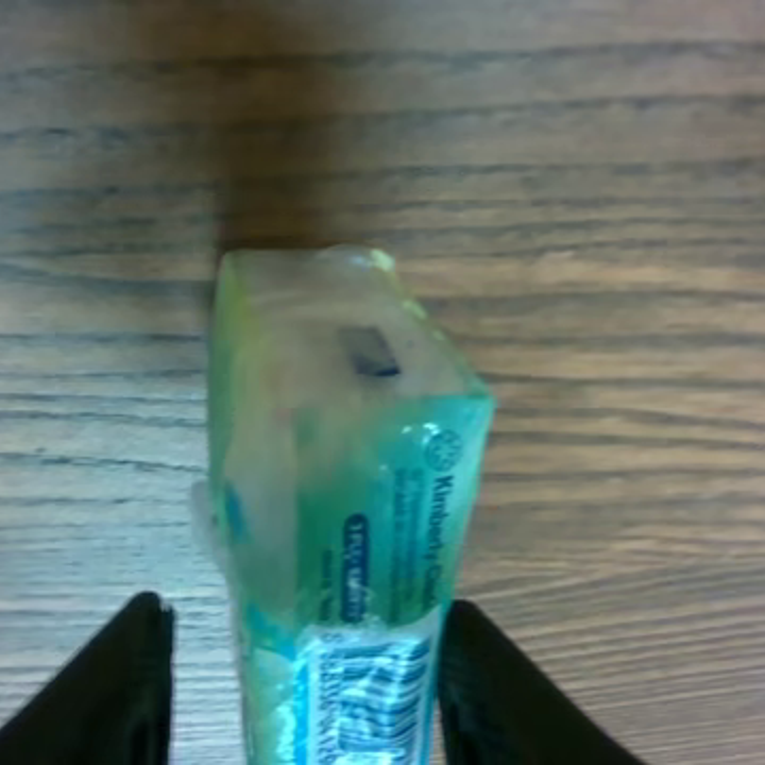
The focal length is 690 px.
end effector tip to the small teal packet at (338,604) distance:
27 millimeters.
